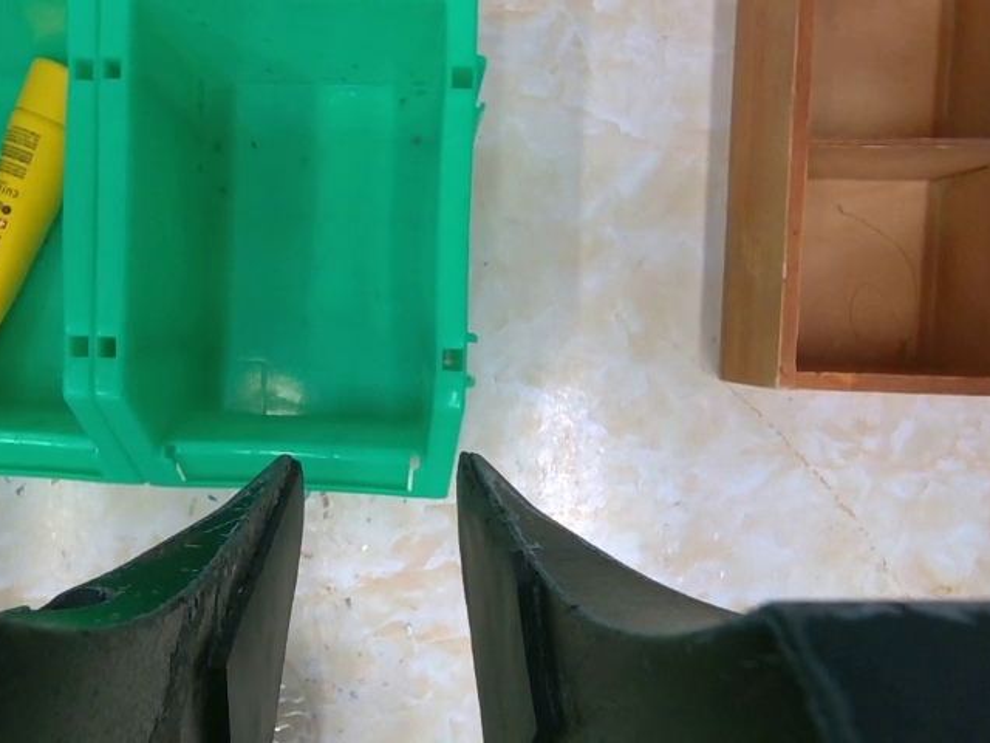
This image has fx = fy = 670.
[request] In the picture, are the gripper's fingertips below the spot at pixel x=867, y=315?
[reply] yes
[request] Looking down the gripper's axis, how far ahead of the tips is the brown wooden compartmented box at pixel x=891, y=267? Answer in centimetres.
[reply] 13.5cm
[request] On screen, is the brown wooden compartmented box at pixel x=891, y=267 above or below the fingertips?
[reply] above
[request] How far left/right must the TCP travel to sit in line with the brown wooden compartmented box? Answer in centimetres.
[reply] right: 21.4cm
